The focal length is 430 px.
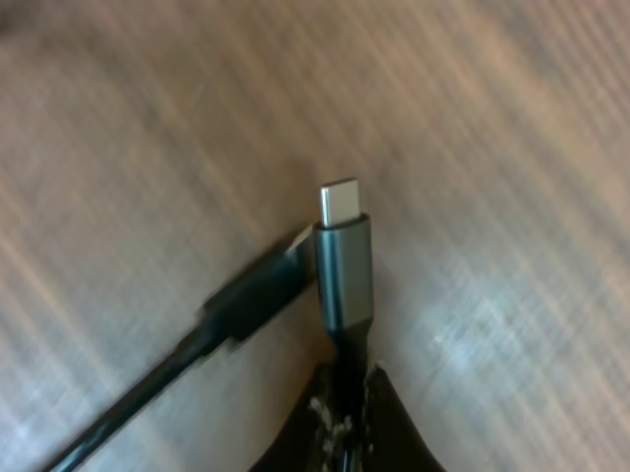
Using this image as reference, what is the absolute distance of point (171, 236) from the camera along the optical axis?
3.85 inches

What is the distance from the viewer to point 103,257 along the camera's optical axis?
0.321 feet

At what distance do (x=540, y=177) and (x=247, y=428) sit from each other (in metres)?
0.091

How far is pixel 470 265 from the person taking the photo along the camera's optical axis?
0.326 feet

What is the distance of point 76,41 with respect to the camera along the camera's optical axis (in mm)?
96

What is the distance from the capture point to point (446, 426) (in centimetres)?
10.0

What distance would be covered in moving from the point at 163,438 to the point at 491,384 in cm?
7.8

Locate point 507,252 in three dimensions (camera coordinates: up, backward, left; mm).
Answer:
(-4, -99, -47)

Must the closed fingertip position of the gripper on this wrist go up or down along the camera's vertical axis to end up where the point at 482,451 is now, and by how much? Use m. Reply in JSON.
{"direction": "down", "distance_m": 0.019}

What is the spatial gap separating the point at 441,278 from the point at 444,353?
18 millimetres

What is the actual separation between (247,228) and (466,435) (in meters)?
0.073

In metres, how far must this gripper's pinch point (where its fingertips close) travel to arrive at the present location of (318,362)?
0.010

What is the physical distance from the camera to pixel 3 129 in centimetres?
9.7

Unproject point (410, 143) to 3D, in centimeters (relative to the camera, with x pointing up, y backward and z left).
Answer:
(2.2, -9.8, -2.2)

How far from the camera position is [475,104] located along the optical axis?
0.098 m

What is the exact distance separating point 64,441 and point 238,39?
0.316 ft

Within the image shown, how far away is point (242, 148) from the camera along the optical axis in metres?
0.097

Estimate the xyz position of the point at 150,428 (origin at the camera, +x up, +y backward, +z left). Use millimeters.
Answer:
(-43, -99, 37)

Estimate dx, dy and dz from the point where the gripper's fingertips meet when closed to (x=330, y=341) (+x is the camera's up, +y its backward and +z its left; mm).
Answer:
(10, -4, 5)

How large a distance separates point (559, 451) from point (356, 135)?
0.094 metres

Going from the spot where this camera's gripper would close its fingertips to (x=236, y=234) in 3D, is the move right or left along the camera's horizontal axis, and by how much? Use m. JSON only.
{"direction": "left", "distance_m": 0.026}

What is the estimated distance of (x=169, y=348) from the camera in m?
0.099
